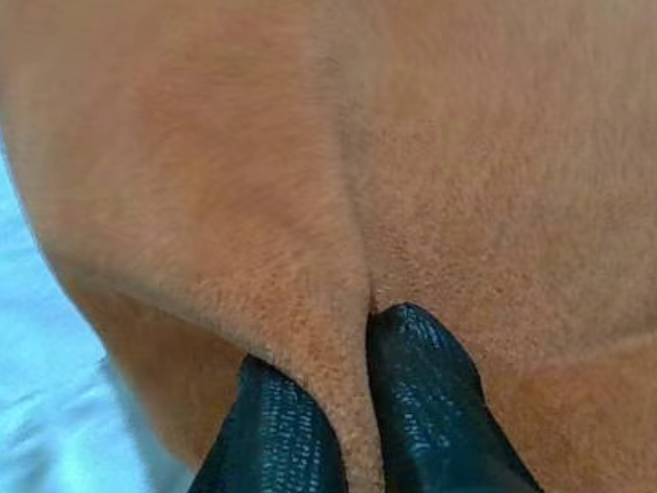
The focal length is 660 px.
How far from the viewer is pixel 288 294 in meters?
0.075

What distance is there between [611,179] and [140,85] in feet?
0.282

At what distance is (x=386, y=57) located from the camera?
0.125m

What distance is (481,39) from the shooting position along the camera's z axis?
0.428 ft

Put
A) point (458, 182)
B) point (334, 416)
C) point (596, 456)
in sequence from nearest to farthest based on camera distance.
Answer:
1. point (334, 416)
2. point (596, 456)
3. point (458, 182)

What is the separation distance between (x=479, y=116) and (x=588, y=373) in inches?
1.92

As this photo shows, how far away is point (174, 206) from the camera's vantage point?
0.096 m

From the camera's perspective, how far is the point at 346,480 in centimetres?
6.3

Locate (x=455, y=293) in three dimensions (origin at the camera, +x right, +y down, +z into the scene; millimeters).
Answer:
(20, 7, 103)

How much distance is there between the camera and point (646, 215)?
0.368 feet

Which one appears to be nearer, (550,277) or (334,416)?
(334,416)

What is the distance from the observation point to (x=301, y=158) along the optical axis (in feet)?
0.327

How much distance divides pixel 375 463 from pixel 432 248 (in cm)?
4.8

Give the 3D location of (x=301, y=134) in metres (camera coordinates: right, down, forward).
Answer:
(-0.004, -0.018, 0.104)

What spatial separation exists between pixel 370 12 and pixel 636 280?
7.0cm

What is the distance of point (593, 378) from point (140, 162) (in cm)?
8.0

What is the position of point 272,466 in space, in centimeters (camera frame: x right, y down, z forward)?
(-0.5, 2.0, 5.9)

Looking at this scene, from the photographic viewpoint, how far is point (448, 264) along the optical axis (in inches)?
4.13

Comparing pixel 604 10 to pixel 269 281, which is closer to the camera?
pixel 269 281

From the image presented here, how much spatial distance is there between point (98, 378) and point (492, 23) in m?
0.435

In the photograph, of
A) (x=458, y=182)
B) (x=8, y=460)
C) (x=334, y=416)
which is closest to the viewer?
(x=334, y=416)

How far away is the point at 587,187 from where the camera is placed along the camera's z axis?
0.114m

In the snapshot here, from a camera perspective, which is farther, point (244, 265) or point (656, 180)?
point (656, 180)
